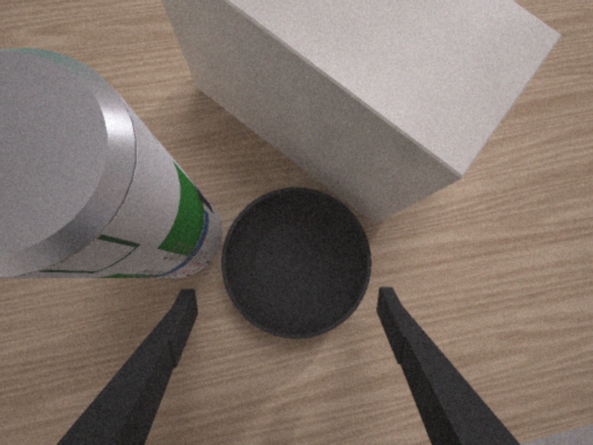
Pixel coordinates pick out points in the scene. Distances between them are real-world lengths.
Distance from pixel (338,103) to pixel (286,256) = 10.3 centimeters
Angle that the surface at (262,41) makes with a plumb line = 0°
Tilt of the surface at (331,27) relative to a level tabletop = 0°
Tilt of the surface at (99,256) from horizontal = 90°
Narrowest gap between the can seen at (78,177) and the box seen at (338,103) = 5.4 centimeters
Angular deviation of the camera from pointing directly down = 10°
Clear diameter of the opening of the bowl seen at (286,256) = 7.9 centimeters
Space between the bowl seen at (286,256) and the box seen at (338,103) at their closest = 0.8 centimeters
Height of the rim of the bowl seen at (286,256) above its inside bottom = 1.9 centimeters
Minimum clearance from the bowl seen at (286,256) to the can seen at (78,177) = 0.5 centimeters
